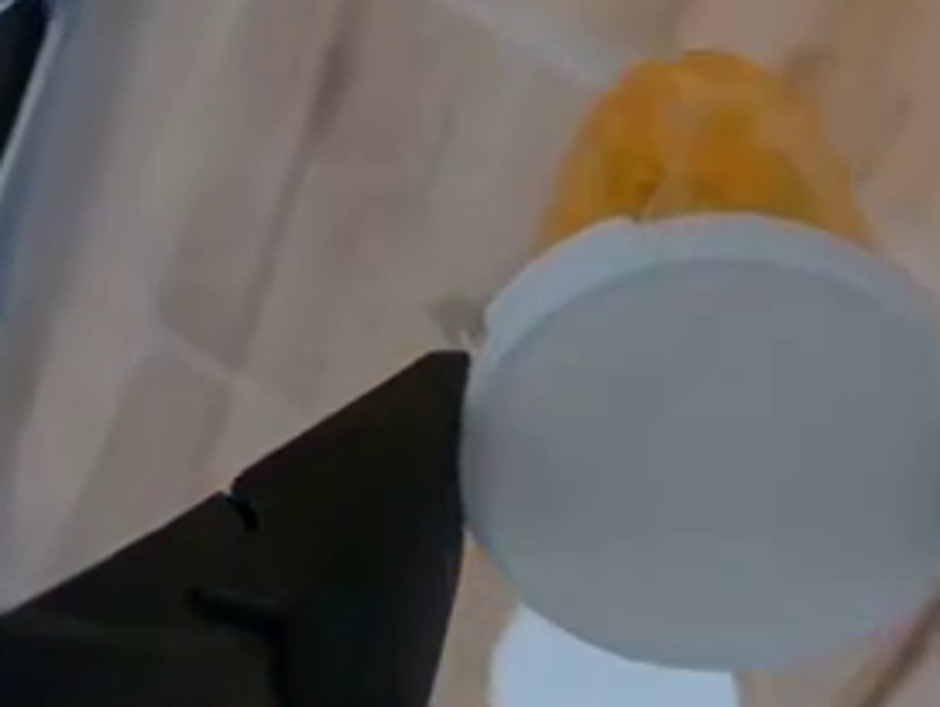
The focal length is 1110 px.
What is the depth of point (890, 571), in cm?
9.5
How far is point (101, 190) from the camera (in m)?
0.265
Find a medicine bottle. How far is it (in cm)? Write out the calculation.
Position in the image: (718, 341)
Edges: (472, 520), (896, 267)
Apparent size = √((896 − 472)² + (520 − 267)²) = 494 px
Real size ≈ 4.1 cm
Distance from the camera = focal length × real size ÷ apparent size = 1110 × 4.1 ÷ 494 = 9.2 cm
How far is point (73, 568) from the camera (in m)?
0.300
